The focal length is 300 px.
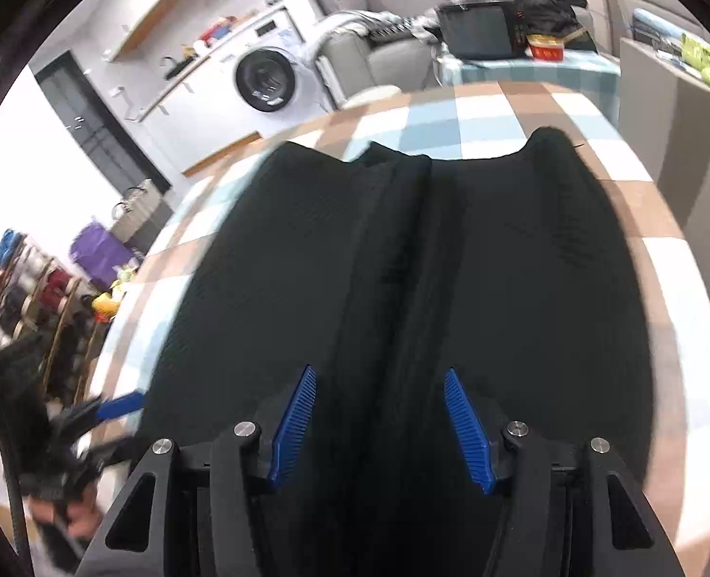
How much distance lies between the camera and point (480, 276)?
0.459 ft

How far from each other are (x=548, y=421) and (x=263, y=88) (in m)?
2.10

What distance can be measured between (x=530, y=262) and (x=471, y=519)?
0.12 meters

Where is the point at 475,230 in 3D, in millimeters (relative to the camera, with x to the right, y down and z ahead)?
(69, -34, 157)

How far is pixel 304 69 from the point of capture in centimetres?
134.7

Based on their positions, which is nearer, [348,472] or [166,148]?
[348,472]

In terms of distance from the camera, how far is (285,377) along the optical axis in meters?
0.13

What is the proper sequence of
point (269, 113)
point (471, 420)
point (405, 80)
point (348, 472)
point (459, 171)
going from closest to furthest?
point (471, 420), point (348, 472), point (459, 171), point (405, 80), point (269, 113)

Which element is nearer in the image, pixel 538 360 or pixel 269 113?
pixel 538 360

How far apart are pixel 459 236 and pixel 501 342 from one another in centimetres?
6.7

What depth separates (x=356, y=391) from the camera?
12.1cm

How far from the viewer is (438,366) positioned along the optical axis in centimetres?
12.3

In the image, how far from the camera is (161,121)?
1.82 meters

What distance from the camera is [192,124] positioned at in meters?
1.84

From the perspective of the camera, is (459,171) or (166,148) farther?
(166,148)

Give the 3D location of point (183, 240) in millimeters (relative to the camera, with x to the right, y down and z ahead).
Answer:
(-256, -73, 381)

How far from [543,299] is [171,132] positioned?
282.6 cm

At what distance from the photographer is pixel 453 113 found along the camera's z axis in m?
0.26

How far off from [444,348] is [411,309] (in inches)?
0.97

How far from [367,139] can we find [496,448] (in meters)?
0.31

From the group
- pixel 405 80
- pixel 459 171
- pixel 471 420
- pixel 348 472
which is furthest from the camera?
pixel 405 80

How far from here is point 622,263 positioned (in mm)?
104

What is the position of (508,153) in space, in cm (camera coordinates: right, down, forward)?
(11.9, -10.9, 19.3)
